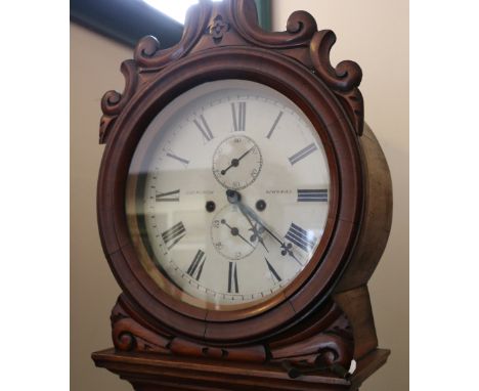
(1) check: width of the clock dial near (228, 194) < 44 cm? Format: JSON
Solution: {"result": true}
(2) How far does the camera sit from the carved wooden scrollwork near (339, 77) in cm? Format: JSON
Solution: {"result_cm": 122}
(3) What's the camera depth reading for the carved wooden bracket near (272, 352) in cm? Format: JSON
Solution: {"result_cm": 124}
